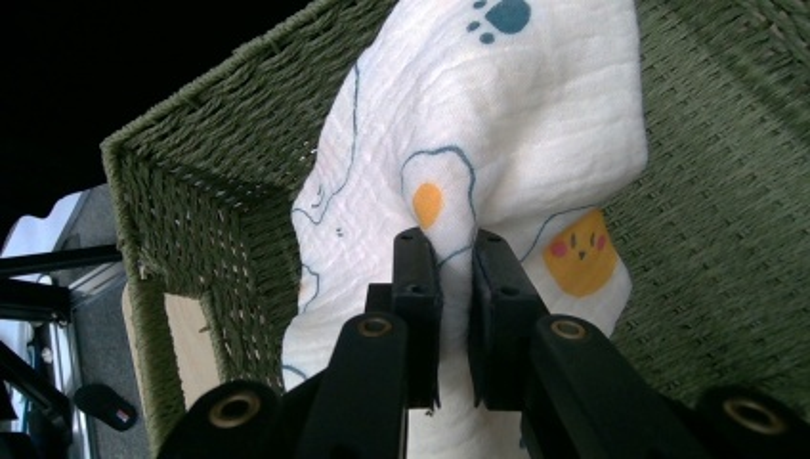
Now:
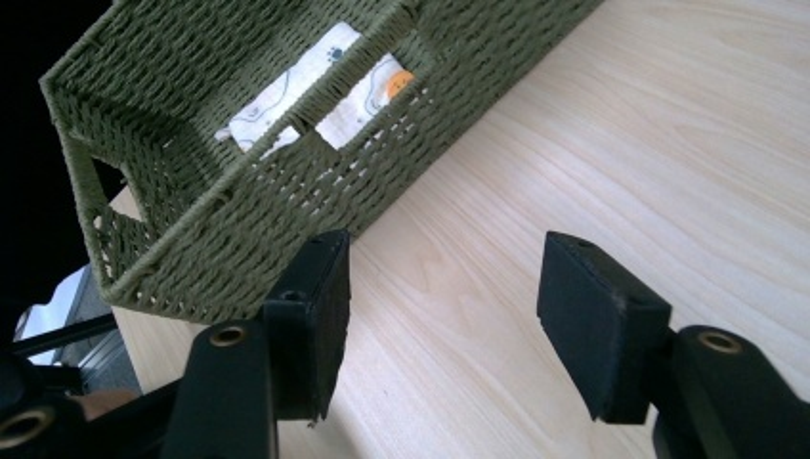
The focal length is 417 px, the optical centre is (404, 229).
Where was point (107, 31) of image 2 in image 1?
[214, 89]
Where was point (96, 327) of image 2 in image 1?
[95, 258]
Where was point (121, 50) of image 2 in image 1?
[225, 112]
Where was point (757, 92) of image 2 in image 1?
out of view
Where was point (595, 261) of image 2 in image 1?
on the gripper
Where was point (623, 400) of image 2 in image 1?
on the gripper
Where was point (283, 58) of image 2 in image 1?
hidden
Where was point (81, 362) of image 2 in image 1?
[73, 284]
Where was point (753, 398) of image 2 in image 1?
on the gripper
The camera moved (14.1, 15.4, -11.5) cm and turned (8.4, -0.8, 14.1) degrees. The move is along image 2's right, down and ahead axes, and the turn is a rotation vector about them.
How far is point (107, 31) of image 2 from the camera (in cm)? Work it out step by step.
In image 1: (214, 89)
Lens distortion: small
Corrected for the turn = (214, 89) rotated by (-8.4, 0.8, -14.1) degrees = (206, 202)
Shift in y = 202 − 31 = 171 px
Pixels from centre = 202 − 229 = -27 px
Depth = (focal length × move down − pixels from centre × move ahead) ÷ shift = (417 × 15.4 − (-27) × (-11.5)) ÷ 171 = (6421.8 − 310.5) ÷ 171 = 6111.3 ÷ 171 = 35.7 cm
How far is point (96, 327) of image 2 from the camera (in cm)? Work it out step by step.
In image 1: (95, 258)
Lens distortion: small
Corrected for the turn = (95, 258) rotated by (-8.4, 0.8, -14.1) degrees = (118, 396)
Shift in y = 396 − 327 = 69 px
Pixels from centre = 396 − 229 = 167 px
Depth = (focal length × move down − pixels from centre × move ahead) ÷ shift = (417 × 15.4 − 167 × (-11.5)) ÷ 69 = (6421.8 − (-1920.5)) ÷ 69 = 8342.3 ÷ 69 = 120.9 cm
